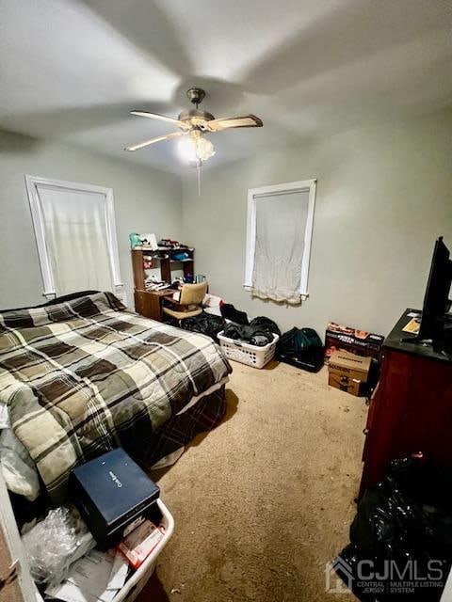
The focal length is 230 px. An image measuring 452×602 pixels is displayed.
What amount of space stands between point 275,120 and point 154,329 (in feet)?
7.21

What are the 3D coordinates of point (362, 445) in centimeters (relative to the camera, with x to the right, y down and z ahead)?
(98, 104, 168)

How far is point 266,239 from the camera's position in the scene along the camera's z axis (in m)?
3.10

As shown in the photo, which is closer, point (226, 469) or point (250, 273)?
point (226, 469)

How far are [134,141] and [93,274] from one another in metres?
1.63

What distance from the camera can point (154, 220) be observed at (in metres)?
3.54

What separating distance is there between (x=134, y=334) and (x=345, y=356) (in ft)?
6.87

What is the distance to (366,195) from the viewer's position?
2.34 m

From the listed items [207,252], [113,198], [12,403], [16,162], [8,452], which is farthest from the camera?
[207,252]

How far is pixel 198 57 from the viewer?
1401 millimetres

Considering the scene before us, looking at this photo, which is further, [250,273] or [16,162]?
[250,273]

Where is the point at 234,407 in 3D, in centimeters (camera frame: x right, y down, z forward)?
(7, 94, 207)

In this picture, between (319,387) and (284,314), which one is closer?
(319,387)

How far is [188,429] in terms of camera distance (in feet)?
5.45

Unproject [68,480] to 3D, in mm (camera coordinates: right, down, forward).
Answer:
(-675, 768, 1002)

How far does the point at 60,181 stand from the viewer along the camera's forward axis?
8.50ft

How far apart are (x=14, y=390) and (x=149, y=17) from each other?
6.64 feet

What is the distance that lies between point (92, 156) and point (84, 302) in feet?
5.77

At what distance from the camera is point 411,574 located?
851 mm

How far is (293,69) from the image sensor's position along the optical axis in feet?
4.86

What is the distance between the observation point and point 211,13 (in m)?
1.14

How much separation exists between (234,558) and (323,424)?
1115 mm

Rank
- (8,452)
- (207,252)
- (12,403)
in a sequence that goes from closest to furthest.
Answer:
(8,452)
(12,403)
(207,252)
